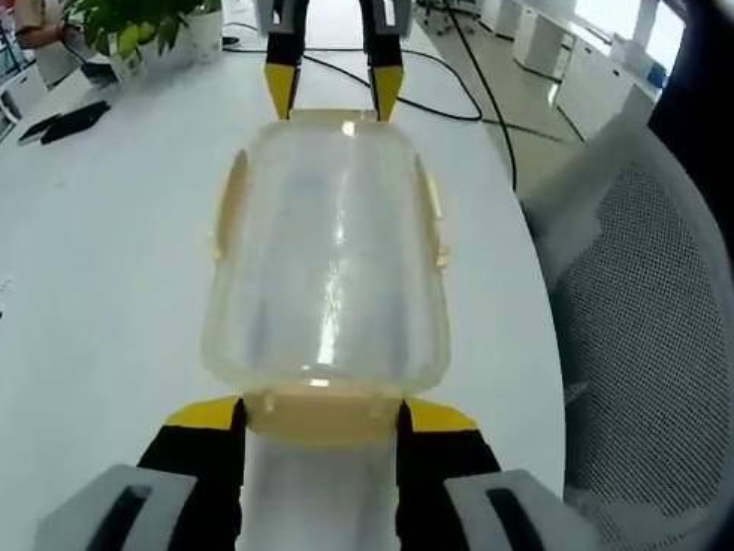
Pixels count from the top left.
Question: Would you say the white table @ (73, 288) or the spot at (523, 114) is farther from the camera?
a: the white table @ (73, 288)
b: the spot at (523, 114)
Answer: b

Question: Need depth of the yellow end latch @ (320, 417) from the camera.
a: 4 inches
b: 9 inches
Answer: a

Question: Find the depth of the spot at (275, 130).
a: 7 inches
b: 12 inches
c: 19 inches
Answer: a

